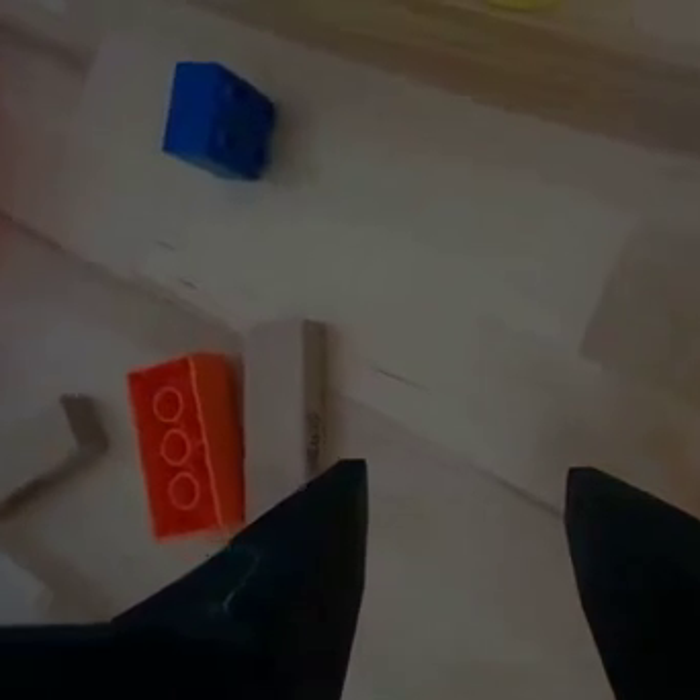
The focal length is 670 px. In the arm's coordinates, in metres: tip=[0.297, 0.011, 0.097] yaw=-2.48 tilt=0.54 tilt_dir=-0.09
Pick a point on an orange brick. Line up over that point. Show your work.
Orange brick: pixel (187, 443)
Spot straight below the gripper: (583, 431)
Error right in the image ≈ -0.134 m
Error up in the image ≈ -0.008 m
Image right, in the arm's axes = (cos(yaw), sin(yaw)) = (cos(-2.48), sin(-2.48)) = (-0.789, -0.614)
Image up, in the arm's axes = (-sin(yaw), cos(yaw)) = (0.614, -0.789)
Move = error right × image right + error up × image up = -0.134 × (-0.789, -0.614) + (-0.008) × (0.614, -0.789) = (0.101, 0.089) m
Target = tip + move = (0.297, 0.011) + (0.101, 0.089) = (0.398, 0.100) m
Distance to move = √(0.101² + 0.089²) = 0.135 m
Lined up before moving (within 0.02 m)? 0.135 ≥ 0.02, so no
